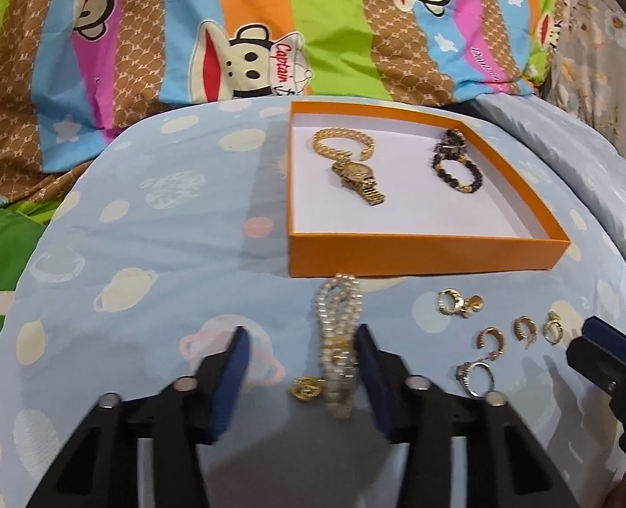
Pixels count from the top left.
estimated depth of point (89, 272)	13.8 centimetres
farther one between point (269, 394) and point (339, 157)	Point (339, 157)
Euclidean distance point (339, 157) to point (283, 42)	34.0 centimetres
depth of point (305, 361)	11.6 centimetres
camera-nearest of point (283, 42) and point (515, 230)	Point (515, 230)
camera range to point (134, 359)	10.8 centimetres
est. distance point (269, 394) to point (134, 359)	7.1 centimetres
